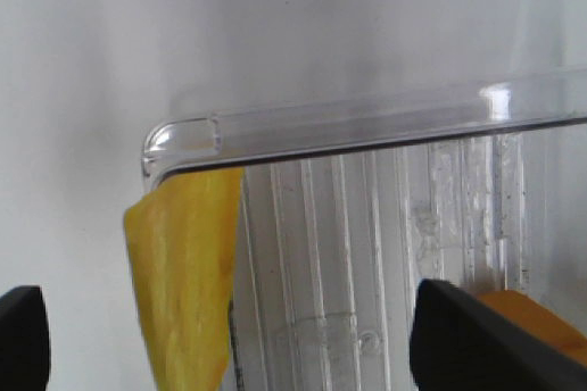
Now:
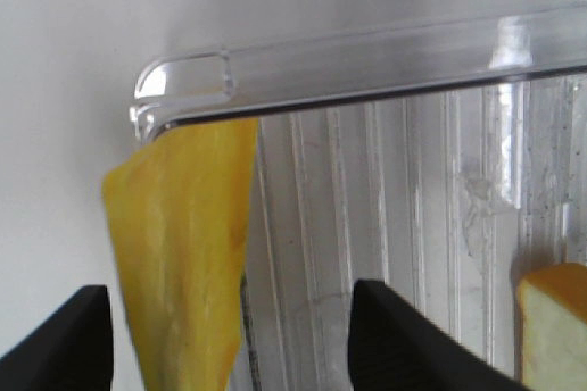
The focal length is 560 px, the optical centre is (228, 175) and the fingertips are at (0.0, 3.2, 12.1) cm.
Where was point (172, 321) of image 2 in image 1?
[172, 329]
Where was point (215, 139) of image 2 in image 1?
[208, 184]
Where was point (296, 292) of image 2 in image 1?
[276, 315]
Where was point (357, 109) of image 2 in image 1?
[325, 161]
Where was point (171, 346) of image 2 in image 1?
[170, 347]
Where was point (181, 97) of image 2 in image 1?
[180, 151]
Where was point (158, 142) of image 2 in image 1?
[162, 186]
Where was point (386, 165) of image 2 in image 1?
[349, 206]
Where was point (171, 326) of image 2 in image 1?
[171, 332]
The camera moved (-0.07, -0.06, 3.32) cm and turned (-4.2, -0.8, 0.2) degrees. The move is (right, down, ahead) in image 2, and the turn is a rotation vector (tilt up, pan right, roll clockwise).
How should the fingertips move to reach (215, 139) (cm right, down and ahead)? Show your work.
In image 1: (208, 184)
Lens distortion: small
With the camera's turn undone = (208, 184) rotated by (4.2, 0.8, -0.2) degrees = (216, 143)
Parallax in y = 143 − 139 = 4 px, too small to triangulate
Depth ≈ 13.8 cm
Right of the camera = (x − centre x) × depth ÷ focal length = (215 − 228) × 13.8 ÷ 560 = -0.3 cm
Down from the camera = (y − centre y) × depth ÷ focal length = (139 − 175) × 13.8 ÷ 560 = -0.9 cm
From the fingertips = (right, down, depth) − fingertips = (-0.3, -0.9, 13.8) − (0.0, 3.2, 12.1) = (-0.3, -4.1, 1.7) cm
Would closing now pinch that exact spot? no
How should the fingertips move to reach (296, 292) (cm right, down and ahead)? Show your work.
In image 1: (276, 315)
Lens distortion: small
With the camera's turn undone = (276, 315) rotated by (4.2, 0.8, -0.2) degrees = (284, 272)
Parallax in y = 272 − 292 = -20 px
Pixels from centre = 272 − 175 = 97 px
Depth = (focal length × move down − pixels from centre × move ahead) ÷ parallax = (560 × (-0.06) − 97 × 3.32) ÷ (-20) = (-33.6 − 322.04) ÷ (-20) = -355.64 ÷ (-20) = 17.8 cm
Right of the camera = (x − centre x) × depth ÷ focal length = (296 − 228) × 17.8 ÷ 560 = 2.2 cm
Down from the camera = (y − centre y) × depth ÷ focal length = (292 − 175) × 17.8 ÷ 560 = 3.7 cm
From the fingertips = (right, down, depth) − fingertips = (2.2, 3.7, 17.8) − (0.0, 3.2, 12.1) = (2.2, 0.5, 5.7) cm
Would closing now pinch that exact spot? no
